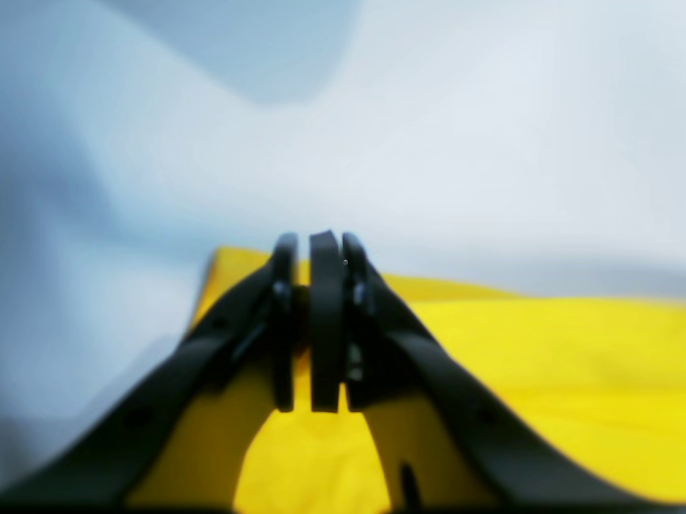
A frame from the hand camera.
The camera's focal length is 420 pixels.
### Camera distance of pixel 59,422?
0.209 m

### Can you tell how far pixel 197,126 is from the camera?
0.262 m

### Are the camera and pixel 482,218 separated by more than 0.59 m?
no

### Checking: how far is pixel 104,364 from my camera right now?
0.220 m

